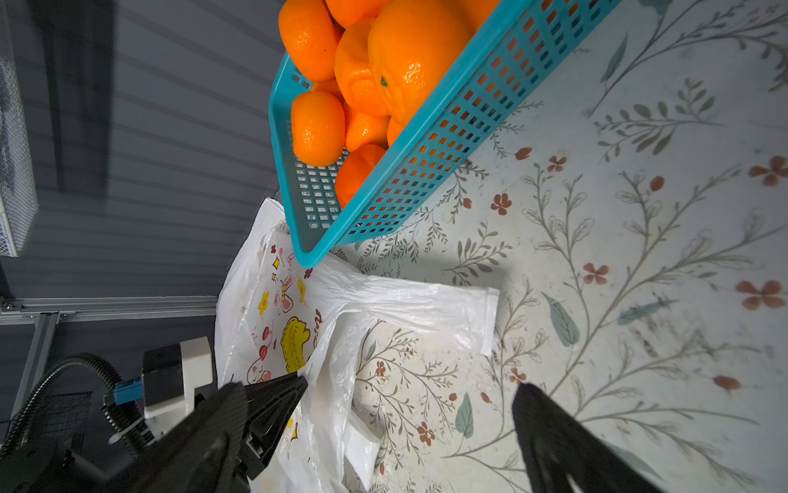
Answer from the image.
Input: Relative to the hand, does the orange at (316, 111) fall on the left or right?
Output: left
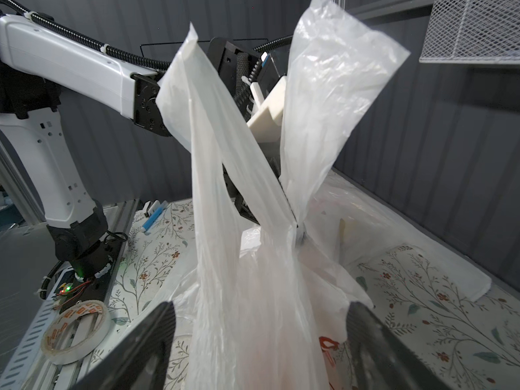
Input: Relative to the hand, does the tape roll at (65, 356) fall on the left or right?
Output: left
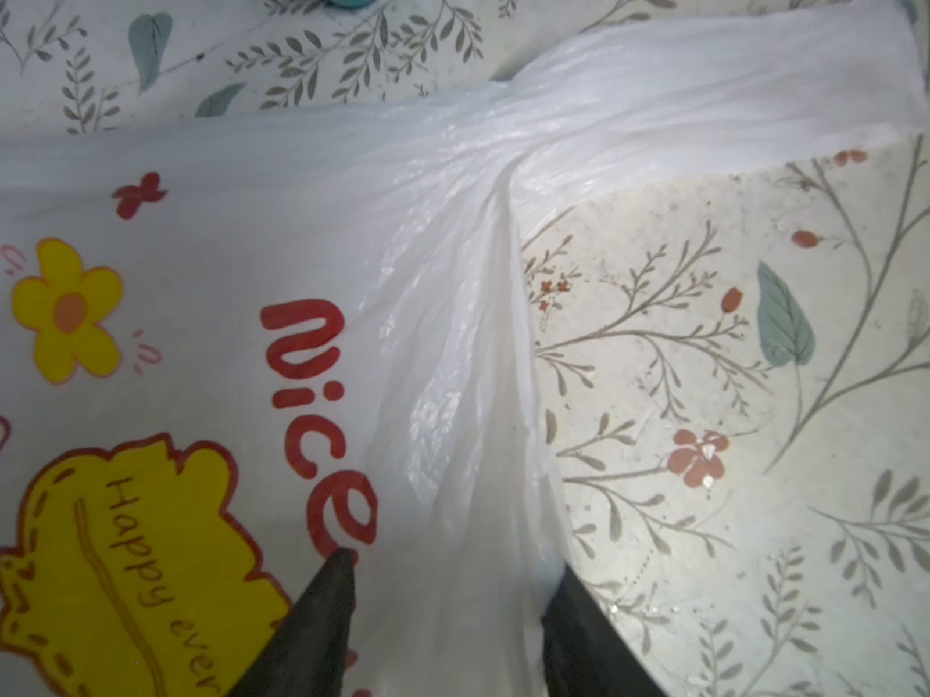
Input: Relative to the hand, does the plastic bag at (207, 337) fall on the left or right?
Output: left
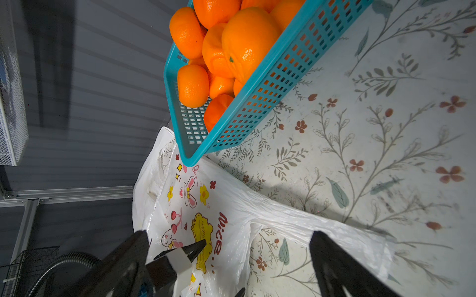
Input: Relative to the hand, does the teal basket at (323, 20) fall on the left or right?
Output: right
